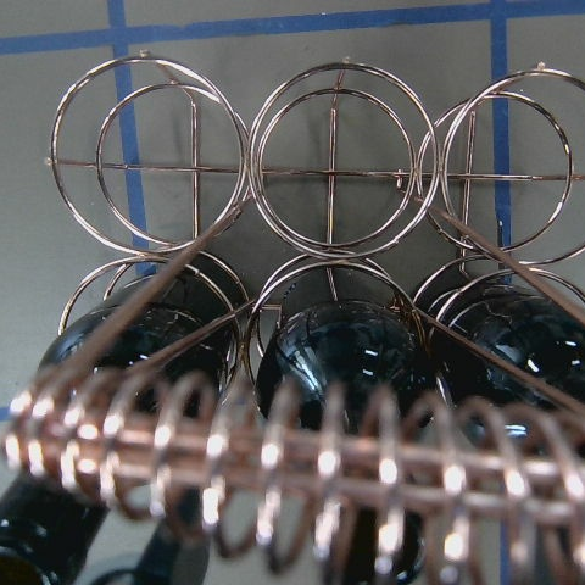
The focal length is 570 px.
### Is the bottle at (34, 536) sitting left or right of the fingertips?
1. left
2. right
1. left

